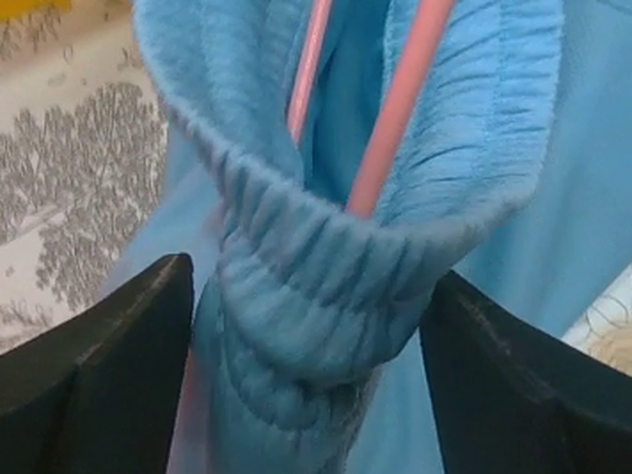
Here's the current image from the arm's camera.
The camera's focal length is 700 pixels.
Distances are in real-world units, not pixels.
spatial distance the point at (x=320, y=252) to the point at (x=622, y=327): 20.9 cm.
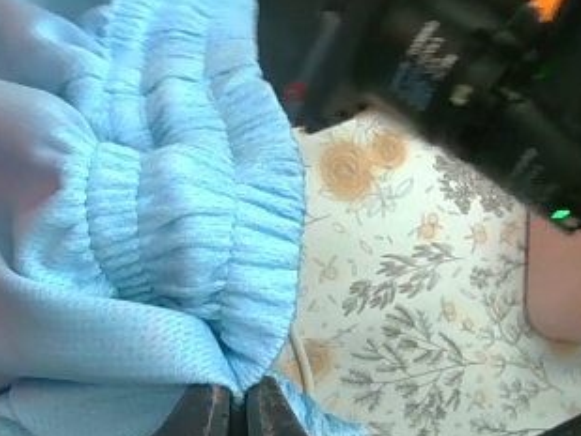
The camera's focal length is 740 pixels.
spatial distance the point at (x=570, y=254) to the point at (x=388, y=108): 29.9 cm.
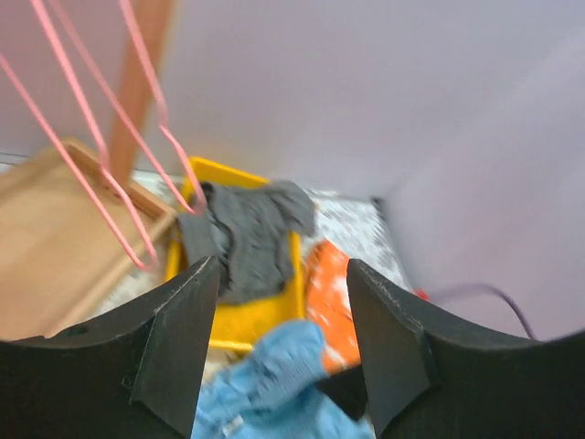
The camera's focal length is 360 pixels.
spatial distance the point at (x=494, y=400) to the point at (x=127, y=99): 52.8 cm.
